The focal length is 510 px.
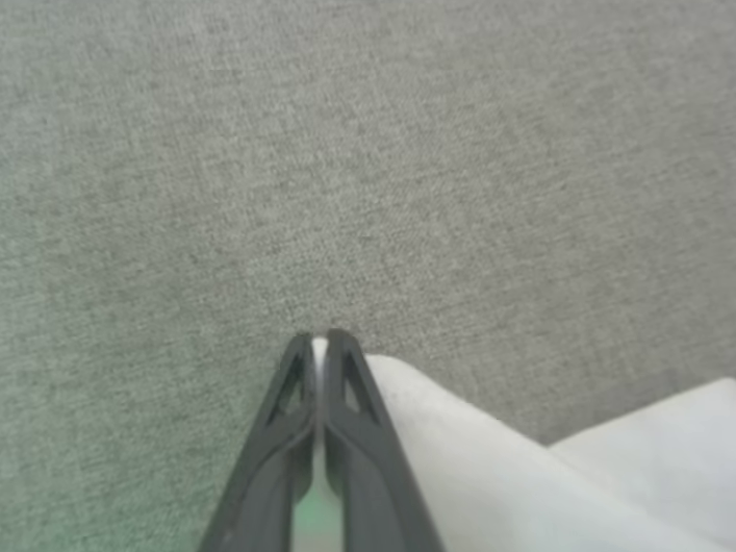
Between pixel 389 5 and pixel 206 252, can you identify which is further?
pixel 389 5

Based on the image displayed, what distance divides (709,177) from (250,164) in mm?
115

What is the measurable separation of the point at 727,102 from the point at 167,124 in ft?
0.475

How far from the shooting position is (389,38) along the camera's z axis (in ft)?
0.435

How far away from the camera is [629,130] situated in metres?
0.137

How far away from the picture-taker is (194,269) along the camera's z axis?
0.103 metres

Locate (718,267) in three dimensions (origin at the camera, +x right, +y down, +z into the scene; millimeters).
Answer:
(85, -2, 131)

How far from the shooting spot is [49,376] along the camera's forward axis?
0.300 ft

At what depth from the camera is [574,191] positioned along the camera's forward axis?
0.128 m

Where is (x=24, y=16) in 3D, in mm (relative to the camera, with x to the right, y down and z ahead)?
(-81, -62, 117)

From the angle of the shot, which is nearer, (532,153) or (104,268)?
(104,268)

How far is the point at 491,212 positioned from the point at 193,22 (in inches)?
3.33

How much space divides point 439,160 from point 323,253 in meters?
0.036

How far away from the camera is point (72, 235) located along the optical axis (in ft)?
0.330

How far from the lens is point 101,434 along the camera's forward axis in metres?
0.090

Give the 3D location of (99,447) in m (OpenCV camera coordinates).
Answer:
(-0.052, 0.033, 0.090)

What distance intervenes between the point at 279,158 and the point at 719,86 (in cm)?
12.1

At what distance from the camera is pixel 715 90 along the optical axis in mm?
147

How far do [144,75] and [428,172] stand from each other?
0.069 m

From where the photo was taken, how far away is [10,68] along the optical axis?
0.364 ft
